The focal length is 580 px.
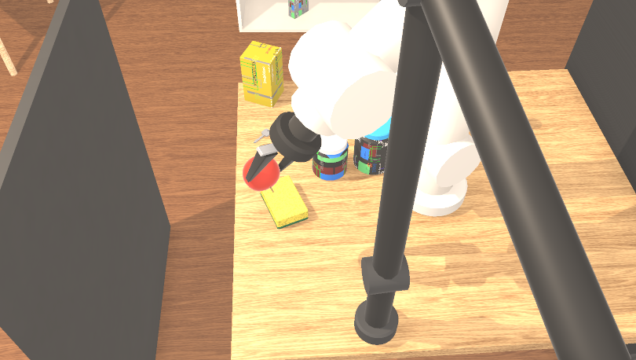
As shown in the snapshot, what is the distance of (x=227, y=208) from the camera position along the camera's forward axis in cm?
195.9

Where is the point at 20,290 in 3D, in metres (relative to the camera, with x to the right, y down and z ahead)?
(-0.432, 0.160, 0.833)

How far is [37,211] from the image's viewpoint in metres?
0.900

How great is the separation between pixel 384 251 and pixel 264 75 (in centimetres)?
64.8

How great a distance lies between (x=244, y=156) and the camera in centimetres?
128.5

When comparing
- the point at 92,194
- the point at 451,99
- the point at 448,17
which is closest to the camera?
the point at 448,17

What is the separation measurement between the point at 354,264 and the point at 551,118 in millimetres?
635

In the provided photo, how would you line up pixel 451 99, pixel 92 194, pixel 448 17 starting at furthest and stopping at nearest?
1. pixel 92 194
2. pixel 451 99
3. pixel 448 17

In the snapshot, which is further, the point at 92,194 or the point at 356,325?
the point at 92,194

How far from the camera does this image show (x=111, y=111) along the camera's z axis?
131.1 cm

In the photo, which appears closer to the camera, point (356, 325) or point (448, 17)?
point (448, 17)

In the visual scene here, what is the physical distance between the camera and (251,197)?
3.971 feet

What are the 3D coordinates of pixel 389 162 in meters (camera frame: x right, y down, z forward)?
(0.086, -0.021, 0.688)

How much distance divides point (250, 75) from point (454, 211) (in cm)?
55.5

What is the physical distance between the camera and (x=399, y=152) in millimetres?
665

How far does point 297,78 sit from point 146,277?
989 mm

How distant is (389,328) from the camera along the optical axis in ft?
3.232

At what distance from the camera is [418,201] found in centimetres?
116.4

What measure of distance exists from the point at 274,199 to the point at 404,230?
1.451 ft

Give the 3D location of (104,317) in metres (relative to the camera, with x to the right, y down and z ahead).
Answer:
(-0.445, 0.286, 1.193)

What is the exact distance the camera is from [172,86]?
2365 mm

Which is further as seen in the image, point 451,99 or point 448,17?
point 451,99

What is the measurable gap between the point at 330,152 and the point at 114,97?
546mm
